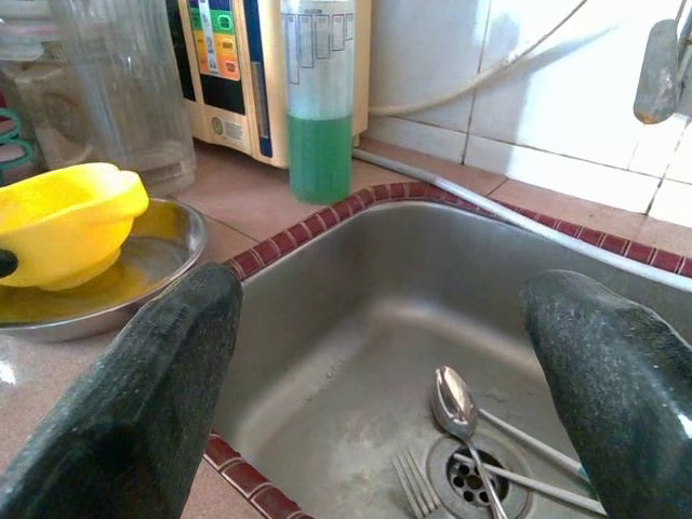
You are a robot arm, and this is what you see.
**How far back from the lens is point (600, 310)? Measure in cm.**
Around 7.6 cm.

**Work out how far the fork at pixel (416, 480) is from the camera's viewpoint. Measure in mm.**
357 mm or so.

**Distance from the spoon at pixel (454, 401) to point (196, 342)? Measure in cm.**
Somewhere around 37.2 cm.

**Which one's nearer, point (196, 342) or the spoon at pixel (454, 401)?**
Point (196, 342).

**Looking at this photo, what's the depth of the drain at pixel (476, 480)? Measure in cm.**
It's 35.8 cm away.

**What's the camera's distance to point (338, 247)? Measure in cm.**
That's 42.0 cm.

